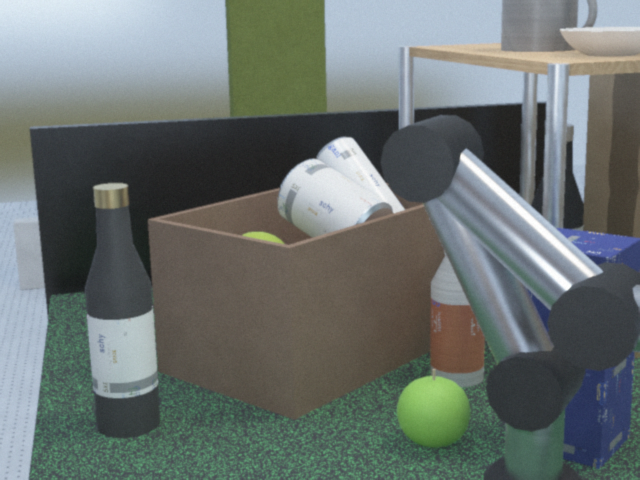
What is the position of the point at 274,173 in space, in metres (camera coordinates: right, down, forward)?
(-0.067, -0.097, 1.419)

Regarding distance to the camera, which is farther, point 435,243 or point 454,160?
point 435,243

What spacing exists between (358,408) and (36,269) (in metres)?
2.894

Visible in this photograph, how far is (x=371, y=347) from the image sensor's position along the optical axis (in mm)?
1006

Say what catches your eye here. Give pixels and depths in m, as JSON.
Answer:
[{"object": "bowl", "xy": [604, 40], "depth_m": 1.011}]

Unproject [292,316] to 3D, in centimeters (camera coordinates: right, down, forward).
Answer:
(-2.6, 7.1, 90.2)

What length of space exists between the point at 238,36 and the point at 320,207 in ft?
5.424

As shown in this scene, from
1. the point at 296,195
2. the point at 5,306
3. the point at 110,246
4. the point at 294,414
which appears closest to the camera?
the point at 110,246

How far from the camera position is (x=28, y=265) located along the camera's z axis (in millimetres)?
3616

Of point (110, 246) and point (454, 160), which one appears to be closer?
point (454, 160)

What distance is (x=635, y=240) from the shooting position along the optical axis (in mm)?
822

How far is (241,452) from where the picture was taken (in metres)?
0.863

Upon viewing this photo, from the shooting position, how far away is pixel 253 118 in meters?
1.393

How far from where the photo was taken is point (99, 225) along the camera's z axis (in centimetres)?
86.6

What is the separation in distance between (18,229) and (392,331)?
2813mm

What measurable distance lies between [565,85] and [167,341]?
1.596ft

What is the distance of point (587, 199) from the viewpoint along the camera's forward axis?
4.890 ft

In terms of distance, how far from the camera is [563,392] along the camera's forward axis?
0.684 meters
